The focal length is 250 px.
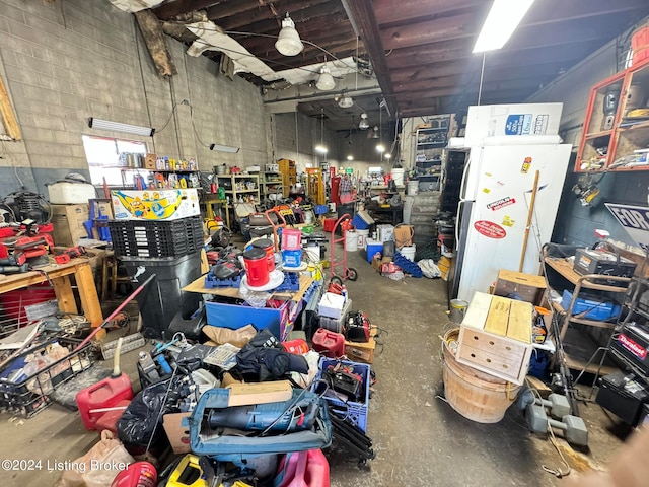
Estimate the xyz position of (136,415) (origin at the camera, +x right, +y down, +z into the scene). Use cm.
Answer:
(-112, 102, 148)

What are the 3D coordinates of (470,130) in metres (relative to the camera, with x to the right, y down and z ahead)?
(1.98, -1.54, 3.40)

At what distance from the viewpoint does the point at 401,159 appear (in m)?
7.68

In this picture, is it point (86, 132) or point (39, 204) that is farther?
point (86, 132)

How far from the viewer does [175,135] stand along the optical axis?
6.07 m

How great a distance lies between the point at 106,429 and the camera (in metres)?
1.56

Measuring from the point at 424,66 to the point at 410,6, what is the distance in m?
1.36

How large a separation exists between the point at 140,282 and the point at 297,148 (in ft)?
34.8

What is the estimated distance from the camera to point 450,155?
485 cm

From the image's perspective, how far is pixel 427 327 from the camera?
305 centimetres

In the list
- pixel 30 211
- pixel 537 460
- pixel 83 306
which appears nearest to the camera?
pixel 537 460

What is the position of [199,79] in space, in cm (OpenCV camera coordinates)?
(-332, -434, 661)

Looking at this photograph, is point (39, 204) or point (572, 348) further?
point (39, 204)

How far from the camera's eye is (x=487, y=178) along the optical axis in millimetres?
2963

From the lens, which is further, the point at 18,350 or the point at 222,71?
the point at 222,71

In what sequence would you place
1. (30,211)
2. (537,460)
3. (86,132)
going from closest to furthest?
(537,460), (30,211), (86,132)

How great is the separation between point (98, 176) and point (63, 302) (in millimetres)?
2836

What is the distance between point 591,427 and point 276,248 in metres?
3.15

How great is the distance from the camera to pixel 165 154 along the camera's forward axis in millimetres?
5840

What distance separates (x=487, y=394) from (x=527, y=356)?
0.39 m

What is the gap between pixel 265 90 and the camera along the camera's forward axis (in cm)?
912

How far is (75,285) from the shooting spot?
131 inches

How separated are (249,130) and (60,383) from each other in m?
8.41
